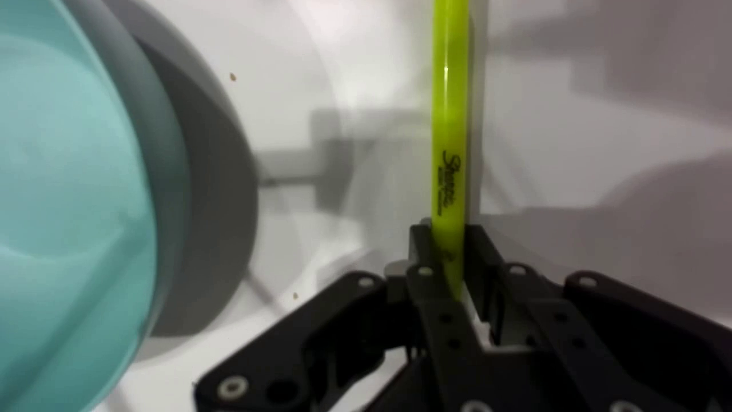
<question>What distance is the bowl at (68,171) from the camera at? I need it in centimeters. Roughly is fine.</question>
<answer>about 17 cm</answer>
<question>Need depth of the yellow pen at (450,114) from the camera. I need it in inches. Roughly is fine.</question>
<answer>about 6 in</answer>
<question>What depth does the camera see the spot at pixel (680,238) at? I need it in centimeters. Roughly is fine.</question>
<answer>about 18 cm</answer>
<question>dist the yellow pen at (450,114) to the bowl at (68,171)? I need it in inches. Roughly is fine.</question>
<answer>about 6 in</answer>
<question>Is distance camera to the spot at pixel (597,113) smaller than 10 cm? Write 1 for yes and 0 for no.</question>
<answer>0</answer>
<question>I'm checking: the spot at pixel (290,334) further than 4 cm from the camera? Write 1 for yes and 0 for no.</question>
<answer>1</answer>
